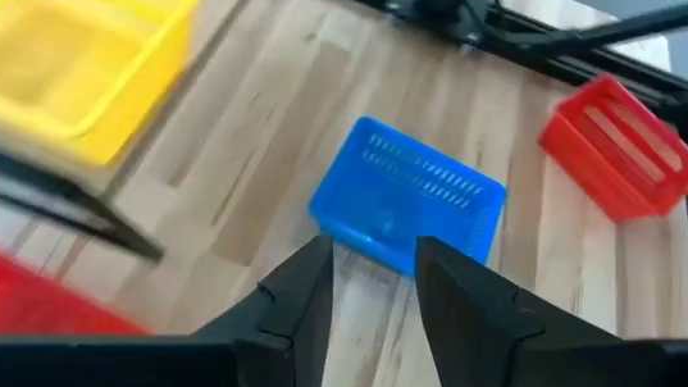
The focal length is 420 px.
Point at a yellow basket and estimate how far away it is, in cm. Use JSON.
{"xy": [63, 21], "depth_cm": 27.1}
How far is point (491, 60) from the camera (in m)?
0.551
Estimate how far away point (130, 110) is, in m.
0.217
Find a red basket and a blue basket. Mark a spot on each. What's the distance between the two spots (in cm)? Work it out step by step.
Red basket: at (620, 153), depth ≈ 49.7 cm
Blue basket: at (399, 194), depth ≈ 42.9 cm
Offset in the image plane ≈ 28.2 cm
Depth offset = 49.7 − 42.9 = 6.8 cm
Distance = √(offset in the image plane² + depth offset²) = √(28.2² + 6.8²) = 29.0 cm
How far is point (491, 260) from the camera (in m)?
0.416
